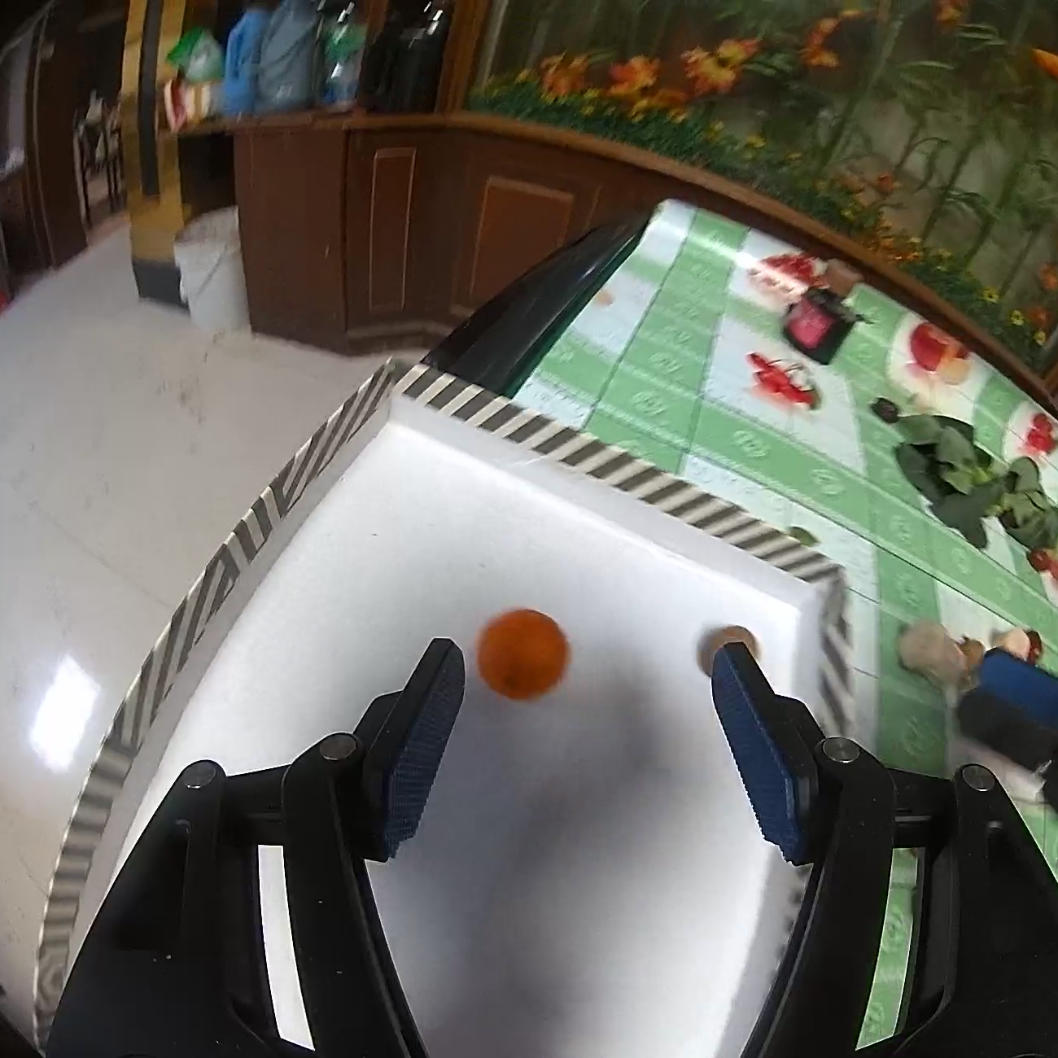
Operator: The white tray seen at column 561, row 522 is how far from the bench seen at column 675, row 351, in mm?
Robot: 196 mm.
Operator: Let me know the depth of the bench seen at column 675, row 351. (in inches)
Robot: 13.6 in.
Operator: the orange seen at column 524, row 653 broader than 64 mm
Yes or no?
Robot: No.
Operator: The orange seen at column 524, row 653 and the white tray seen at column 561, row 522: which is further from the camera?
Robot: The white tray.
